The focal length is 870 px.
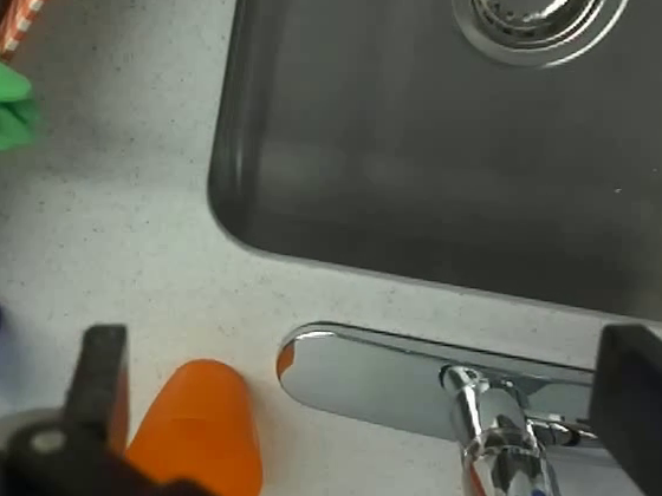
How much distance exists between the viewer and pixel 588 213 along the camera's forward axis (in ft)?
2.20

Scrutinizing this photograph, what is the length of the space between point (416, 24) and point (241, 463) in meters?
0.32

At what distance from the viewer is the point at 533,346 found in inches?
21.44

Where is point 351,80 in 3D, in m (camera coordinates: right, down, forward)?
(0.013, -0.119, 0.625)

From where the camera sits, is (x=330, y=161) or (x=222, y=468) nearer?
(x=222, y=468)

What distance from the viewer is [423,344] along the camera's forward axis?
1.764 ft

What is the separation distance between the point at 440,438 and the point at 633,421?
42.1 centimetres

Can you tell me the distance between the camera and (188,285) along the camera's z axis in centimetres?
52.1

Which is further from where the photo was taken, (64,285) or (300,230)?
(300,230)

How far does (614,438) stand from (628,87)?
51.8 cm

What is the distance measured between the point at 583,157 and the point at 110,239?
34.7cm

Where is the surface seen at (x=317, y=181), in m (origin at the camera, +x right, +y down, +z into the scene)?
(-0.011, -0.049, 0.648)

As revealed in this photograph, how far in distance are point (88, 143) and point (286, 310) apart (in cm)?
15.6

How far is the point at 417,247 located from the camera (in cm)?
65.2

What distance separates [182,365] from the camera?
0.55 m

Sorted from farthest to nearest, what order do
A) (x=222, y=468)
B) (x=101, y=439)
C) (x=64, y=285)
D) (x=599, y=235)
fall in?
(x=599, y=235) → (x=64, y=285) → (x=222, y=468) → (x=101, y=439)

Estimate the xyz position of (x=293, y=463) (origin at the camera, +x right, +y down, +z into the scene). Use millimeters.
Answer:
(-26, 143, 578)

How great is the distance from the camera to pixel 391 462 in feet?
1.90

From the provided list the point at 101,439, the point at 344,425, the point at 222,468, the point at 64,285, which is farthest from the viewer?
the point at 344,425

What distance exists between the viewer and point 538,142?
651 mm

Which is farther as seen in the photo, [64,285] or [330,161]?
[330,161]

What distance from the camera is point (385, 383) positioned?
1.791ft

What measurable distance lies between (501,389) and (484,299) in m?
0.05
